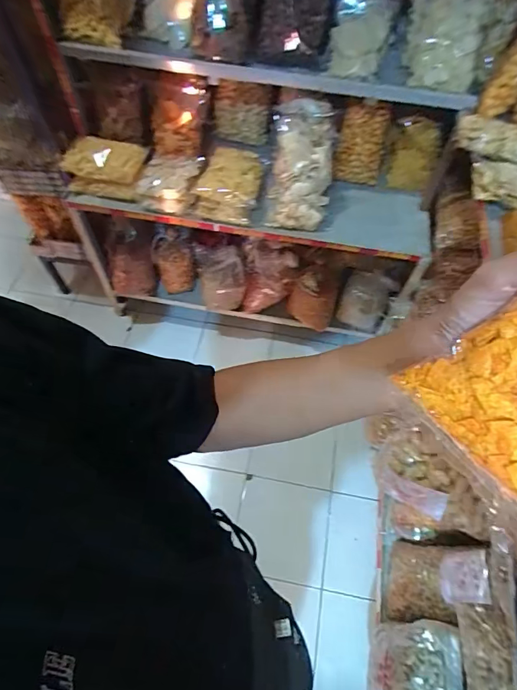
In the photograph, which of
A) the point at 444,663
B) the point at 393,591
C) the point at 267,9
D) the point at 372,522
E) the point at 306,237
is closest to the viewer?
the point at 444,663

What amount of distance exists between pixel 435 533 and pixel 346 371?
0.98m

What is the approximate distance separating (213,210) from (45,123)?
532 millimetres

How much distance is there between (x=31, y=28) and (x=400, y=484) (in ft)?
4.42

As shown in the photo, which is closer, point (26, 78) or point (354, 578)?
point (26, 78)

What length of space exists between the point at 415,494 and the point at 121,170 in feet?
3.73

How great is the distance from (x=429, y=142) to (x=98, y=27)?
906mm

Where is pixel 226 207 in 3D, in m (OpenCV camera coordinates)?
(-0.090, -0.383, 1.170)

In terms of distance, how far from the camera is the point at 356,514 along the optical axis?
1.39 meters

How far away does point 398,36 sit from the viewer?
1087 mm

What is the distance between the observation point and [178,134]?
4.055 ft

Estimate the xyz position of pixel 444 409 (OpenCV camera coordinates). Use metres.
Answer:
(0.109, 0.038, 0.245)

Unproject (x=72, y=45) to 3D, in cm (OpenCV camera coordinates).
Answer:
(-46.0, -74.1, 104.1)

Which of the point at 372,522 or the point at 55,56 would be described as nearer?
the point at 55,56

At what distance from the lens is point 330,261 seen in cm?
146.6

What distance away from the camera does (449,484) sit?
88.2 centimetres

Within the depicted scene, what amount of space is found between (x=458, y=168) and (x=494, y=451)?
4.048 feet

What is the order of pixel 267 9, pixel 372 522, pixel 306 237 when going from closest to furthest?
pixel 267 9 → pixel 306 237 → pixel 372 522

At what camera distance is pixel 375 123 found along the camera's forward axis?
1.17 meters

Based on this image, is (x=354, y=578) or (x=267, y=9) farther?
(x=354, y=578)

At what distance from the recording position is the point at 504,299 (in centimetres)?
24.2

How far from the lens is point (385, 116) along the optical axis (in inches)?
45.23

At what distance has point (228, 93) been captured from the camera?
4.128 feet
